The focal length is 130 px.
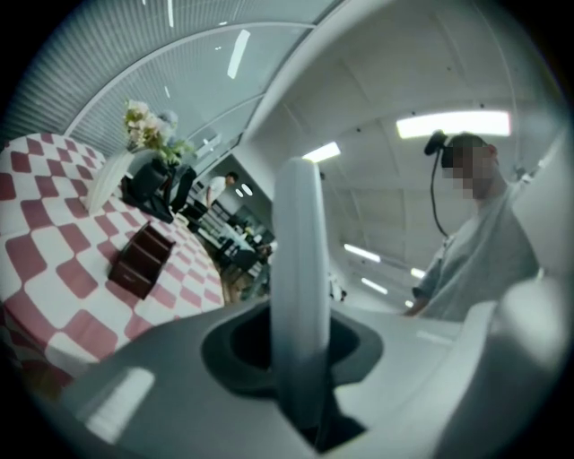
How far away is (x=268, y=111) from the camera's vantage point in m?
2.11

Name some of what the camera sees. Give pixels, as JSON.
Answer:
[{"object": "remote control", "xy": [299, 295]}]

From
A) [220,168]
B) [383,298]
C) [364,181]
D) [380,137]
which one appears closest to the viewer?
[380,137]

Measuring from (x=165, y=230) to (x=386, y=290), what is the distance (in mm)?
6588

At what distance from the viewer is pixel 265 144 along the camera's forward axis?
372.7 cm

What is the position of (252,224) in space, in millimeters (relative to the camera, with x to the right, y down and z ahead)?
(-1375, -193, 5055)

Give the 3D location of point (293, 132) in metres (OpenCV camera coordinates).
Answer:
(0.128, -2.407, 2.912)

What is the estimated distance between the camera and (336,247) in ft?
17.54

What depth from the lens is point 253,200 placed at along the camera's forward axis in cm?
507.7

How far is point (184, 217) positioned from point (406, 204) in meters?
4.14

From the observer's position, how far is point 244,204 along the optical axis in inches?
196.54

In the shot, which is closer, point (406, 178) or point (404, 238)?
point (406, 178)

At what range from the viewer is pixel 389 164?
217.4cm

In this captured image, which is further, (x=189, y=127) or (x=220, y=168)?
(x=220, y=168)

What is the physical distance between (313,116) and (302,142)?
0.75 m

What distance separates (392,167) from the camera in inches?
85.34

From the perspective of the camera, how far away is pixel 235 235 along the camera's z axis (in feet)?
9.40

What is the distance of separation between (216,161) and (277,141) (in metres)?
1.76
